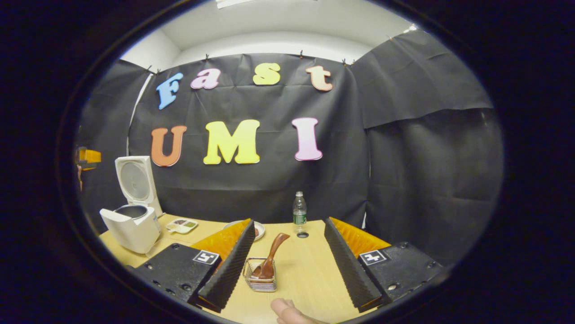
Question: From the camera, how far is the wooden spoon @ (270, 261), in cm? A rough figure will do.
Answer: 28cm.

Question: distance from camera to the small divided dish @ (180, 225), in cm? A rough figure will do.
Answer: 54cm.

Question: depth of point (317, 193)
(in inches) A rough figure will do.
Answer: 37in.

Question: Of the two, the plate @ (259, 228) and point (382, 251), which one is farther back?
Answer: The plate @ (259, 228).

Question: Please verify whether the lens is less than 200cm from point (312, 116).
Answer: Yes.

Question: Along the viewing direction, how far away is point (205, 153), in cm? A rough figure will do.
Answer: 82cm.

